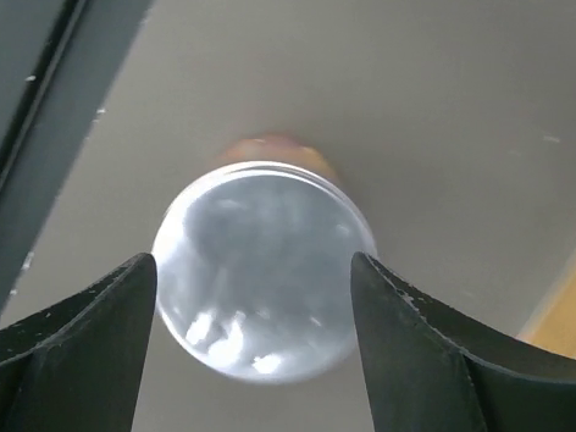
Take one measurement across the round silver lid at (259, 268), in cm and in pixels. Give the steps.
True span ≈ 8.2 cm
Edge pixels: (236, 377), (282, 163)
Span in pixels = √((282 − 236)² + (377 − 163)²) = 219 px
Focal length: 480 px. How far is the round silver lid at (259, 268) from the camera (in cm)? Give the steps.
Depth = focal length × true span / span in pixels = 480 × 8.2 / 219 = 18.0 cm
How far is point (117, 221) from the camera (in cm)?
28.3
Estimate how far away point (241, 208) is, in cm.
17.1
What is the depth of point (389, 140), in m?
0.265
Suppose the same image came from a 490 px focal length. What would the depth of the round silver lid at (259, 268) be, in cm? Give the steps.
Depth = focal length × true span / span in pixels = 490 × 8.2 / 219 = 18.3 cm
